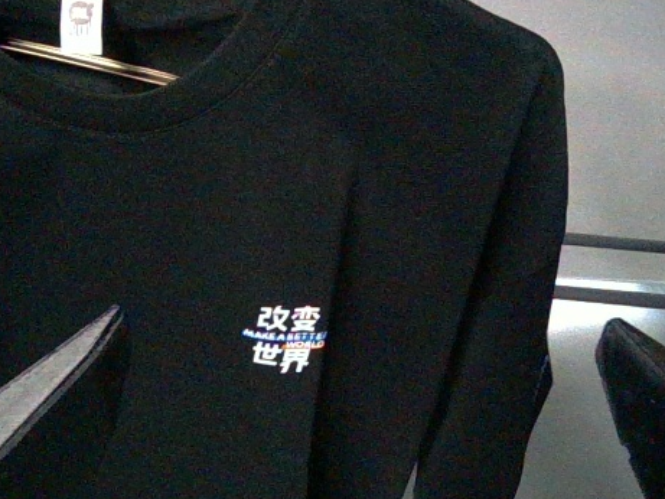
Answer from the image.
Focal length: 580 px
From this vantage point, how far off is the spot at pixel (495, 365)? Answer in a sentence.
Relative to the camera, the spot at pixel (495, 365) sits at a depth of 13.7 inches.
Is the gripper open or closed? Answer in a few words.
It is open.
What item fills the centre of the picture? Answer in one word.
Shirt
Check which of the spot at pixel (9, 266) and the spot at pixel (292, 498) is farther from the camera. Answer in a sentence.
Of the spot at pixel (9, 266) and the spot at pixel (292, 498), the camera is farther from the spot at pixel (292, 498).
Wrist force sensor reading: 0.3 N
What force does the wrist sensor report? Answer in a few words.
0.3 N
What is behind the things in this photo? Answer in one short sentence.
There is a plain pale grey background with dark horizontal bars on the right.
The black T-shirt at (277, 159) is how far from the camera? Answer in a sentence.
The black T-shirt at (277, 159) appears at a camera distance of 10.1 inches.
